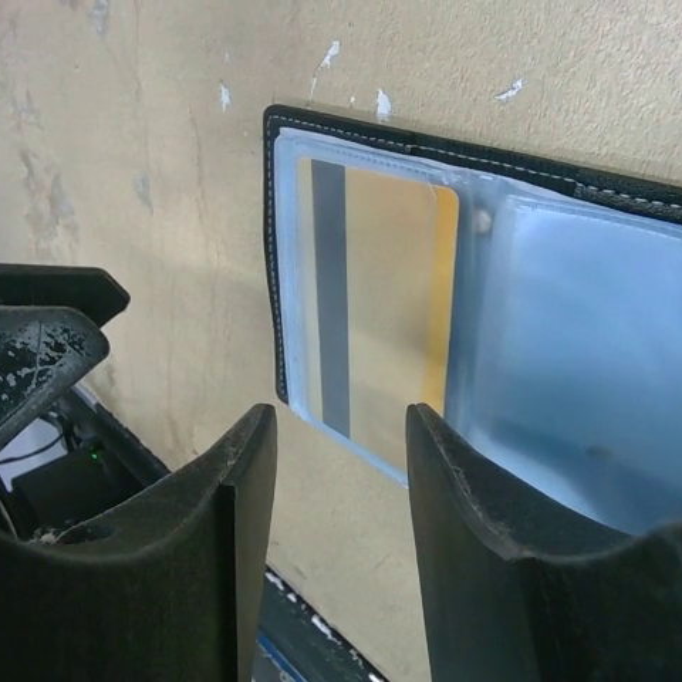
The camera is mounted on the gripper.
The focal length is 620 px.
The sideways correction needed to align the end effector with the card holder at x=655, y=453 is sixty-one millimetres right.
